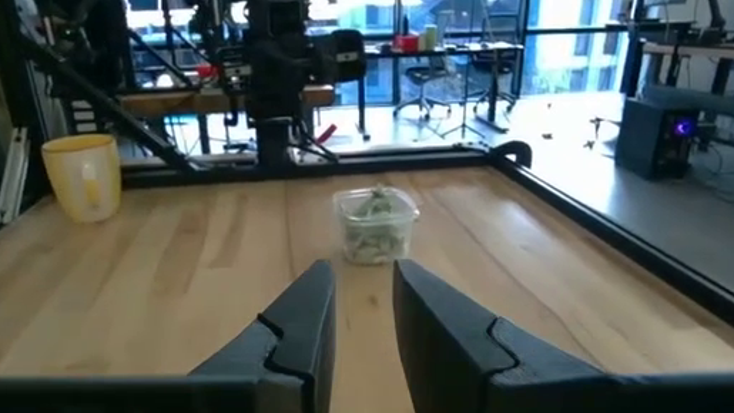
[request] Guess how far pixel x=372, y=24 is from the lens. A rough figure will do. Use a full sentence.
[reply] Pixel x=372, y=24 is at a depth of 427 cm.
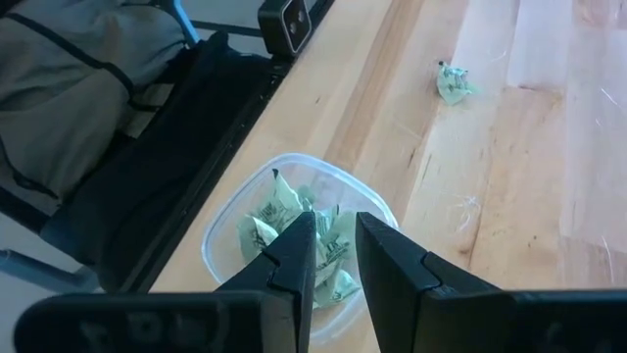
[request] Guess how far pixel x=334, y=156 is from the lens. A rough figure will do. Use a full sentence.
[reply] Pixel x=334, y=156 is at a depth of 25 cm.
